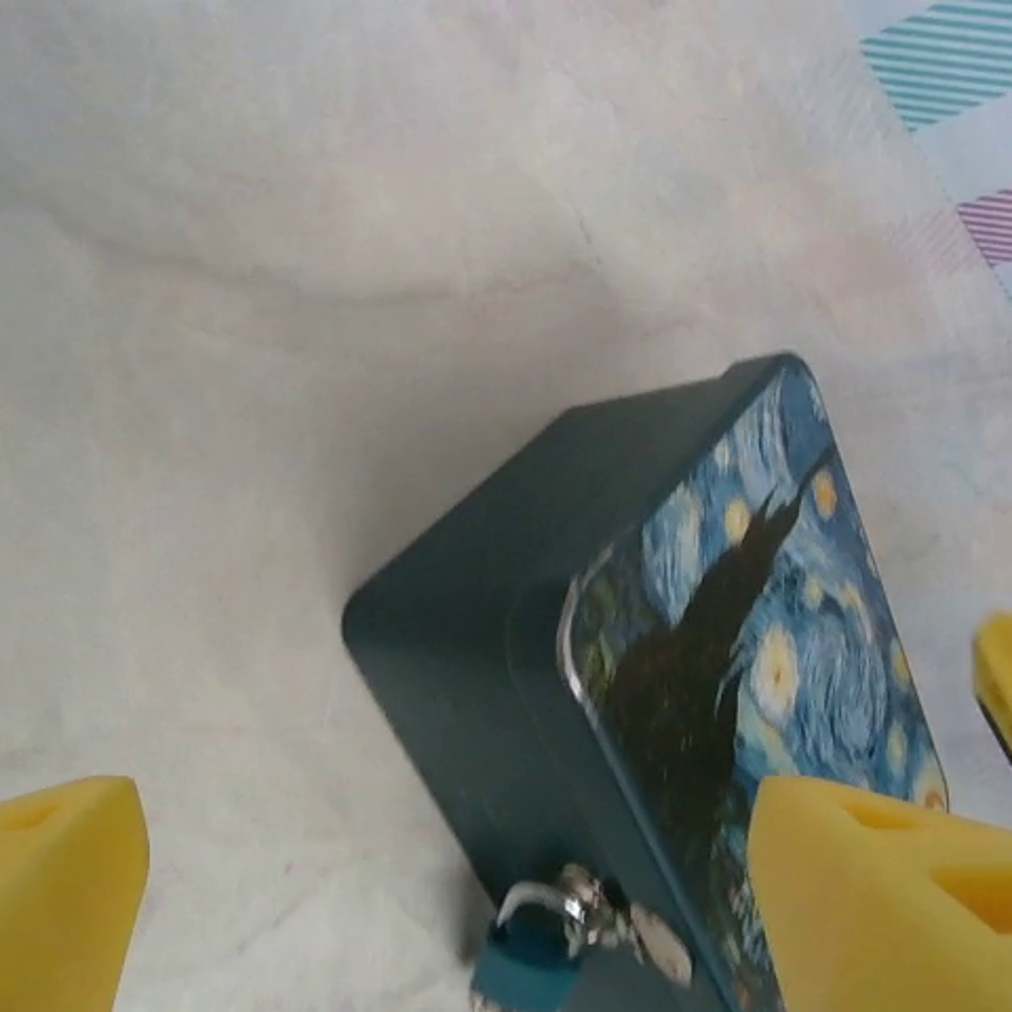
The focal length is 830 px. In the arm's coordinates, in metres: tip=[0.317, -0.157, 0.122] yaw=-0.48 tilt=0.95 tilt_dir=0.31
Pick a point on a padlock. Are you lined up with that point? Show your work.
Padlock: pixel (530, 975)
Where the gripper would land if lowered vertically: (91, 746)
Gap right in the image ≈ 0.100 m
Gap up in the image ≈ -0.063 m
Image right, in the arm's axes = (cos(yaw), sin(yaw)) = (cos(-0.48), sin(-0.48)) = (0.887, -0.462)
Image up, in the arm's axes = (-sin(yaw), cos(yaw)) = (0.462, 0.887)
Move = gap right × image right + gap up × image up = 0.100 × (0.887, -0.462) + (-0.063) × (0.462, 0.887) = (0.060, -0.102) m
Goal = tip + move = (0.317, -0.157) + (0.060, -0.102) = (0.377, -0.259) m
Length of the move = √(0.060² + (-0.102)²) = 0.118 m
Lined up (within 0.02 m)? 0.118 ≥ 0.02, so no
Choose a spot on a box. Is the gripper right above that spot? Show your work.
Box: pixel (665, 612)
Where the gripper would land if lowered vertically: (91, 746)
Gap right in the image ≈ 0.085 m
Gap up in the image ≈ 0.026 m
Image right, in the arm's axes = (cos(yaw), sin(yaw)) = (cos(-0.48), sin(-0.48)) = (0.887, -0.462)
Image up, in the arm's axes = (-sin(yaw), cos(yaw)) = (0.462, 0.887)
Move = gap right × image right + gap up × image up = 0.085 × (0.887, -0.462) + 0.026 × (0.462, 0.887) = (0.087, -0.016) m
Goal = tip + move = (0.317, -0.157) + (0.087, -0.016) = (0.404, -0.173) m
Length of the move = √(0.087² + (-0.016)²) = 0.088 m
Lined up (within 0.02 m)? 0.088 ≥ 0.02, so no
